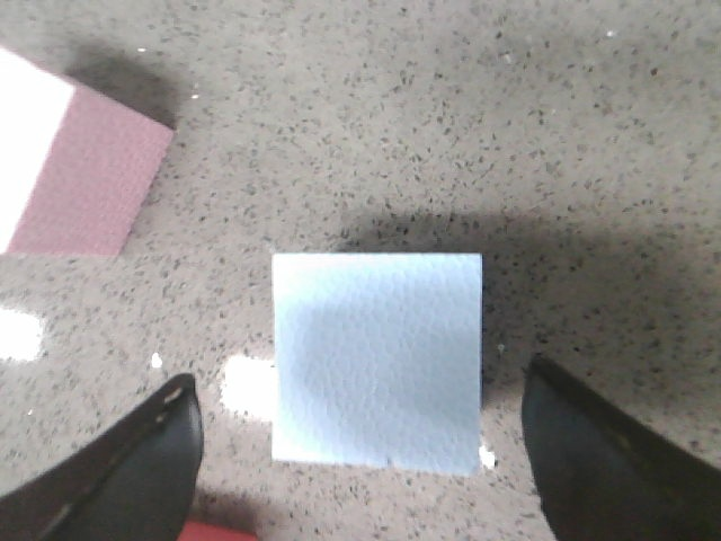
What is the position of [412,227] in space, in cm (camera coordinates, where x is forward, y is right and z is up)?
(21.3, 2.1, 1.2)

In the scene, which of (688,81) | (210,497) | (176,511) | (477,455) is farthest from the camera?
(210,497)

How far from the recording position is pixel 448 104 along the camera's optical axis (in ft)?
0.694

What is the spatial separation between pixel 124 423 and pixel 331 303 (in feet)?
0.232

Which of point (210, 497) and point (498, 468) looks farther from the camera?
point (210, 497)

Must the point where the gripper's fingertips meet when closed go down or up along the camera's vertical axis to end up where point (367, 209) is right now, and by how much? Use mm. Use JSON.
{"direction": "up", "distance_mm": 51}

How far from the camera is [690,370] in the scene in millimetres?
194

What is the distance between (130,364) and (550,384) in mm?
191

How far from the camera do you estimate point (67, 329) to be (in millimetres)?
245

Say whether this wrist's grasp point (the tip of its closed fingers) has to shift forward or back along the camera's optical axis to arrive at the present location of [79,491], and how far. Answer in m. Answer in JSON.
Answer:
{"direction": "back", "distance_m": 0.043}

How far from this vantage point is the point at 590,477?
8.8 centimetres

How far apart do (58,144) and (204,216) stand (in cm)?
6.4

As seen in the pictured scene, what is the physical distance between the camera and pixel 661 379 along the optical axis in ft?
0.641

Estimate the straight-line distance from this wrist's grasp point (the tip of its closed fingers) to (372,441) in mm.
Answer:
40

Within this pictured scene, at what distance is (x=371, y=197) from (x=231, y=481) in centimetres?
12.8

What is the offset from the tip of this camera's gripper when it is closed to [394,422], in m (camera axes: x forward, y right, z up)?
(0.035, 0.007, -0.013)

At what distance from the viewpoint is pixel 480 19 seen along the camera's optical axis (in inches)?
8.24

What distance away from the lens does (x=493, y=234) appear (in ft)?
0.680

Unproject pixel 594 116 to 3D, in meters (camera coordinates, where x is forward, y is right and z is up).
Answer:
(0.201, 0.085, 0.051)

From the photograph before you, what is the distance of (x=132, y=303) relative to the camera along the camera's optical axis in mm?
238

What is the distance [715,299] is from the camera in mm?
192

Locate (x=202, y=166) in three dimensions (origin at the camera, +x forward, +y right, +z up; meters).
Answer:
(0.232, -0.065, 0.038)

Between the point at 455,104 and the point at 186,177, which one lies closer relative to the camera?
the point at 455,104

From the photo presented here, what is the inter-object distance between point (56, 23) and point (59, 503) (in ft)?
0.774

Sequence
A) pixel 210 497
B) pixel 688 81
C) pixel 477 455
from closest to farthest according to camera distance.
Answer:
pixel 477 455
pixel 688 81
pixel 210 497

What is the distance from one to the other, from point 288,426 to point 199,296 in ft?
0.305
